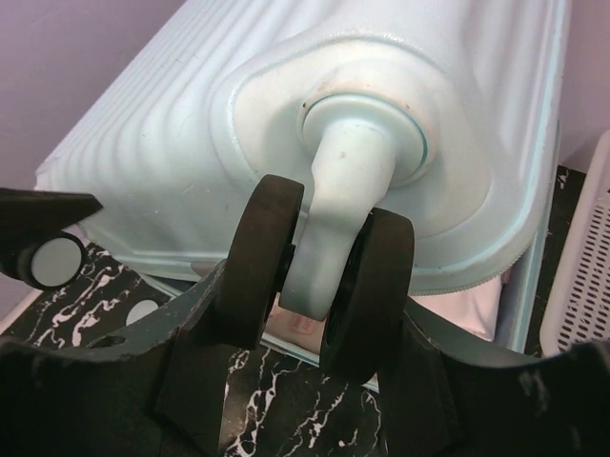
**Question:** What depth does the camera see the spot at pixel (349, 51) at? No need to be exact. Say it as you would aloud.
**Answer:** Twelve centimetres.

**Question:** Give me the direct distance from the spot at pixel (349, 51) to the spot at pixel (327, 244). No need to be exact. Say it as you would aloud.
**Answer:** Six centimetres.

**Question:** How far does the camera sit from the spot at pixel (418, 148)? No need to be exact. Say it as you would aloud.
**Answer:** Twelve centimetres.

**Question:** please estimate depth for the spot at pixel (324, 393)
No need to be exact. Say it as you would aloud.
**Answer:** Forty-four centimetres.

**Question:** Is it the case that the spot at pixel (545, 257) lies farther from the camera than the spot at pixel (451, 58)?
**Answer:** Yes.

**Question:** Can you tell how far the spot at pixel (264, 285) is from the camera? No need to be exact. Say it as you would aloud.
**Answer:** Ten centimetres.

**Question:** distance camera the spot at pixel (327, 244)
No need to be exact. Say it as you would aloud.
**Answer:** Eleven centimetres.

